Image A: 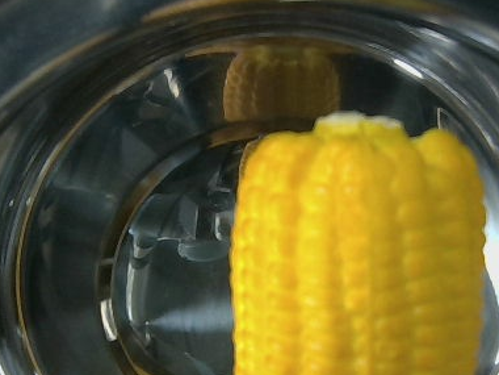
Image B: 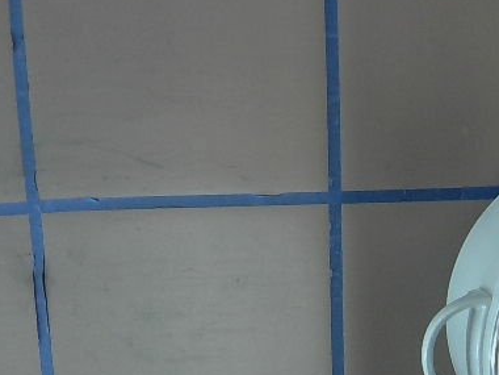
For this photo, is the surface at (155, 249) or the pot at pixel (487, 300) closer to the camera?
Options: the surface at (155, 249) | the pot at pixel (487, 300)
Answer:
the pot at pixel (487, 300)
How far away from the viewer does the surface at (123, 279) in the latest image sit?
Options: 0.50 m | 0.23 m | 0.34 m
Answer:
0.50 m
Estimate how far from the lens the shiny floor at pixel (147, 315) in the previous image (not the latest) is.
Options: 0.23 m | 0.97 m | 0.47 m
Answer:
0.23 m
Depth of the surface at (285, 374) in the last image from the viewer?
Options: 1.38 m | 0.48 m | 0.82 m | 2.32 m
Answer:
0.48 m
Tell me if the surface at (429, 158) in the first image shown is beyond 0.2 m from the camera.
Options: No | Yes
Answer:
No
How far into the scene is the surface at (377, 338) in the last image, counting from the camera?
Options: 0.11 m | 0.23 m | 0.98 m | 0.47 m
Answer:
0.47 m
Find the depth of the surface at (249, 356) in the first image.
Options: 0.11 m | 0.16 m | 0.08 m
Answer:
0.11 m
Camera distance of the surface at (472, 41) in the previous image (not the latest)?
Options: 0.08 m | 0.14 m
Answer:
0.14 m
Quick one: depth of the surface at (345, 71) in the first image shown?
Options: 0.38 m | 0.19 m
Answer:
0.19 m
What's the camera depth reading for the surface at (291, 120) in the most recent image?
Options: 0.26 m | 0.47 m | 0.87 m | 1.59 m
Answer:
0.47 m
